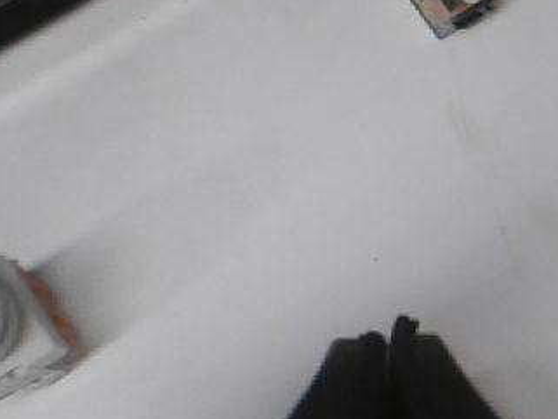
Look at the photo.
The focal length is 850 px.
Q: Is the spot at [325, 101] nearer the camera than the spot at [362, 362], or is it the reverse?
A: Closer: the spot at [362, 362]
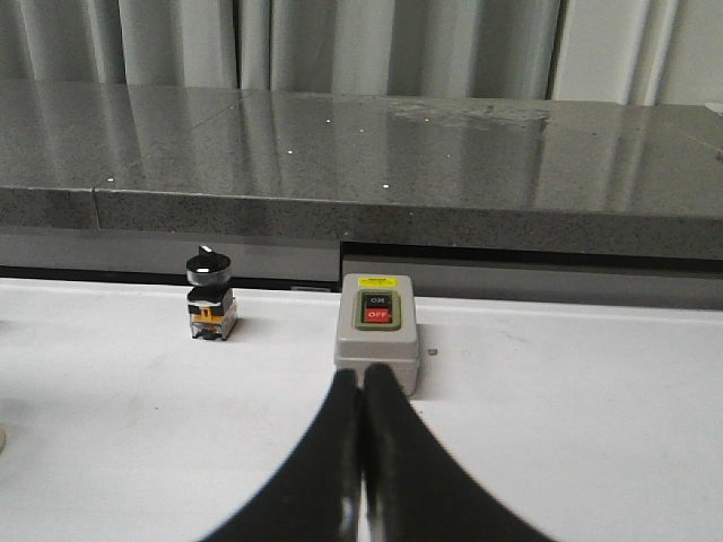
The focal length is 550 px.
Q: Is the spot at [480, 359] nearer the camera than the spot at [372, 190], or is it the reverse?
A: Closer: the spot at [480, 359]
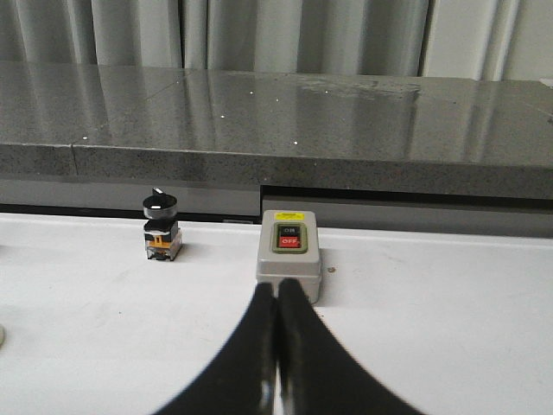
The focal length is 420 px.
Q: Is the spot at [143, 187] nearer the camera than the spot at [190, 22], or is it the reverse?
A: Closer: the spot at [143, 187]
